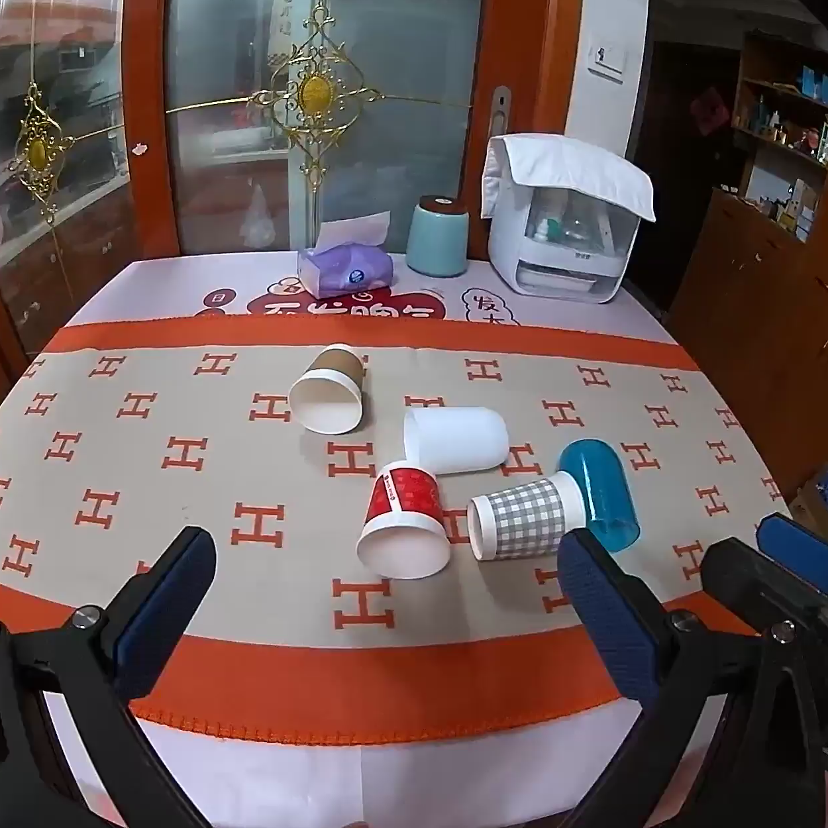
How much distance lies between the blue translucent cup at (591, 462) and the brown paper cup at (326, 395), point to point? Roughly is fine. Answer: 27 centimetres
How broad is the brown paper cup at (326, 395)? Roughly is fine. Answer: 7 centimetres
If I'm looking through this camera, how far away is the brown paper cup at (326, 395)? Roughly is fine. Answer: 40 centimetres
